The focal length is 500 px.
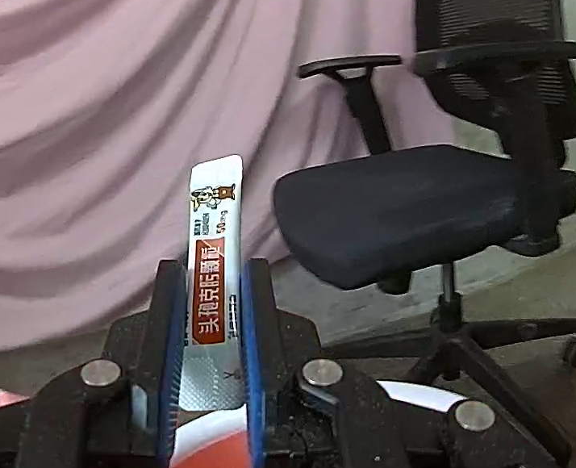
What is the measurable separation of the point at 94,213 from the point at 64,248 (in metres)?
0.105

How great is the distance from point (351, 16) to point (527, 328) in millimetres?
747

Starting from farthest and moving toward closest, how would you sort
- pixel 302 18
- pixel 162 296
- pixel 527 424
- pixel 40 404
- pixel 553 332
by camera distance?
pixel 302 18 > pixel 553 332 > pixel 527 424 > pixel 162 296 > pixel 40 404

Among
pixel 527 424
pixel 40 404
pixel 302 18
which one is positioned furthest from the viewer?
pixel 302 18

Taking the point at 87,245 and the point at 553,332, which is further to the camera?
the point at 87,245

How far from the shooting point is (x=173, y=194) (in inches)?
40.74

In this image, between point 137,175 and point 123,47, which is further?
point 137,175

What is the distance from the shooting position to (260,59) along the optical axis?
0.994 metres

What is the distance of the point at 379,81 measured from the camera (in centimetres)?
100.5

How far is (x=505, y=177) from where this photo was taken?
66.7 cm

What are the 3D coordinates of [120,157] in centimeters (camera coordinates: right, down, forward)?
(-35.2, -15.8, 99.5)

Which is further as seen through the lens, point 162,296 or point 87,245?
point 87,245

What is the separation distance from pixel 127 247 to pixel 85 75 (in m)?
0.381

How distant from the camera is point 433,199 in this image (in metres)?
0.651

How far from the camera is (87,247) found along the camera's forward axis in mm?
1014

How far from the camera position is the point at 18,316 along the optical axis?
40.15 inches

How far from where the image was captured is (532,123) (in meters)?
0.506

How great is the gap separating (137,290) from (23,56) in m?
0.579

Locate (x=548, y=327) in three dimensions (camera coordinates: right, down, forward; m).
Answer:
(0.530, 0.204, 0.896)

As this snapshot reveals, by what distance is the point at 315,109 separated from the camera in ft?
3.396

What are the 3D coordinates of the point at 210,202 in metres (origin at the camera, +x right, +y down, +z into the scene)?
(-0.021, -0.008, 0.135)

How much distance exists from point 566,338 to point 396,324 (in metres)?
0.452

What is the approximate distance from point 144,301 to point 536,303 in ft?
3.187
